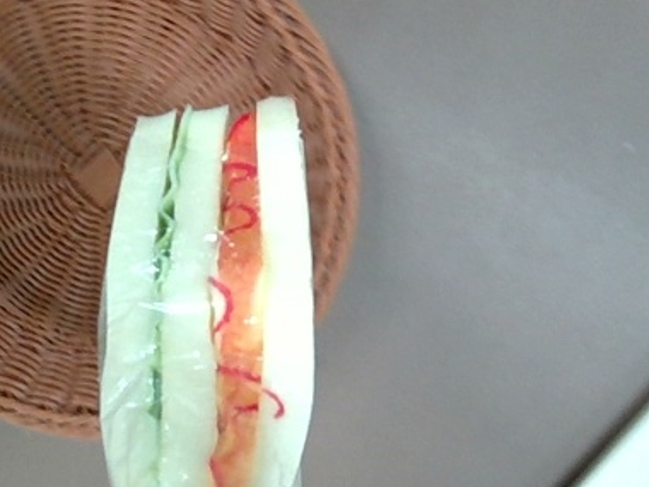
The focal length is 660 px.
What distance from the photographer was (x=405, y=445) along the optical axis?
0.446 metres

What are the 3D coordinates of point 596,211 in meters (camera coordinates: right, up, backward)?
(0.169, 0.020, -0.423)

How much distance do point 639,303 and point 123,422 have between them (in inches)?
15.26

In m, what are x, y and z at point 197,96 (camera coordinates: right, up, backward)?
(-0.074, 0.084, -0.383)

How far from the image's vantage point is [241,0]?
34.7 centimetres

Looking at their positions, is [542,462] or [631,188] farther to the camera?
[542,462]

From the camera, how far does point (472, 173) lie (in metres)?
0.415

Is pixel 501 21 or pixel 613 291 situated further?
pixel 613 291

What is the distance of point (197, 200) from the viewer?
15.3 cm

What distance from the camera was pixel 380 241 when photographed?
1.379 ft

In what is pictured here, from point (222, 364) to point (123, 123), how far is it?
0.280 m

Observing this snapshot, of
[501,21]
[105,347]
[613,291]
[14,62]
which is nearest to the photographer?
[105,347]

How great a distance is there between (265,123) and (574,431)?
0.372 m

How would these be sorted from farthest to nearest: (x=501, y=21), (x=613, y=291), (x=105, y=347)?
(x=613, y=291), (x=501, y=21), (x=105, y=347)

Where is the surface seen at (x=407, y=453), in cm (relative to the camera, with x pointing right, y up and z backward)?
(5.6, -14.3, -44.7)

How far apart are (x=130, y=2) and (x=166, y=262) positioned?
0.280 m

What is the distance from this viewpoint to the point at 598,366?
1.448 feet

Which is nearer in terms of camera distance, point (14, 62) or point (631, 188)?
point (14, 62)

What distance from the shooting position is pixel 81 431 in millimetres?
374

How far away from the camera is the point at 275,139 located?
162 mm

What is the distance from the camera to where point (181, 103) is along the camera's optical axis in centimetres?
38.2

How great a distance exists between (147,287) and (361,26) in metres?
0.295

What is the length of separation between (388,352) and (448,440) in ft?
0.247
